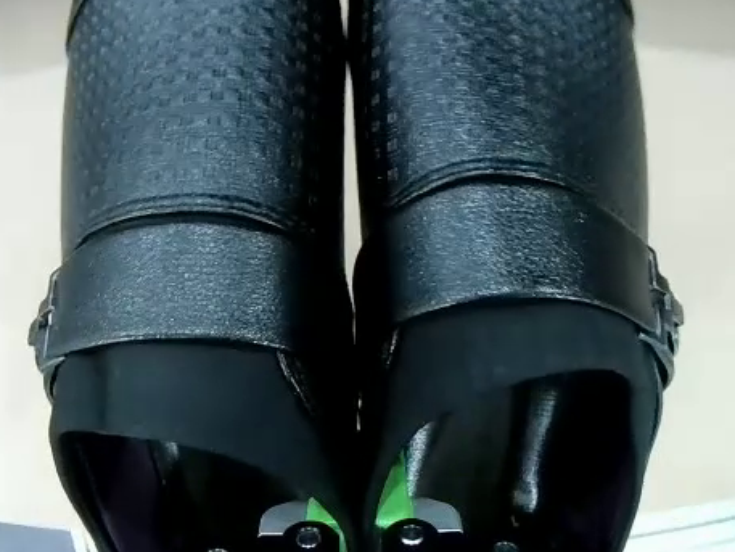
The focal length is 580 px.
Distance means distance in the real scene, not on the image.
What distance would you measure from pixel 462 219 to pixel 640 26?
0.977ft

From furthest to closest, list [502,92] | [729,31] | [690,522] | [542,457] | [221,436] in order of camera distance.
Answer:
[690,522]
[729,31]
[542,457]
[502,92]
[221,436]

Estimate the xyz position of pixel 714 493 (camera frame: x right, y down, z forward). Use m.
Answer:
(0.256, 0.156, 0.354)

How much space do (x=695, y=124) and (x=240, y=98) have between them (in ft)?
1.048

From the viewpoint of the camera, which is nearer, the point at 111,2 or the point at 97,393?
the point at 97,393

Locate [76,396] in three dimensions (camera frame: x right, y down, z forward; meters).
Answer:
(-0.052, 0.021, 0.093)

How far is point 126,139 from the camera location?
0.109 m

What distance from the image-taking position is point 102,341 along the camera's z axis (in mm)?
94

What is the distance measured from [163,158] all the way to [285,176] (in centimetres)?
2.4

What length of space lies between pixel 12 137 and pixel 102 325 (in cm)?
30.6

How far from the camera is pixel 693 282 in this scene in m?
0.335

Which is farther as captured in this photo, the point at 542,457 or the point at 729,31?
the point at 729,31

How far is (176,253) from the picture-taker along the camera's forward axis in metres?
0.099

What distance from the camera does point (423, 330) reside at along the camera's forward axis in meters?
0.101

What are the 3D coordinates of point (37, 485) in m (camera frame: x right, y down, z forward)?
(-0.236, 0.146, 0.351)

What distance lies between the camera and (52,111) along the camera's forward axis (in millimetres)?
319

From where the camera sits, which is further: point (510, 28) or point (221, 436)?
point (510, 28)

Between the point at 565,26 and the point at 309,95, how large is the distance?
2.29 inches

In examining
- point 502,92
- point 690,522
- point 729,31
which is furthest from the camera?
point 690,522

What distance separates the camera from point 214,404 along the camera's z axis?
0.298 feet

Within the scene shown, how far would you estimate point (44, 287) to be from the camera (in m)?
0.334

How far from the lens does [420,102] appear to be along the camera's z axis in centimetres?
11.6
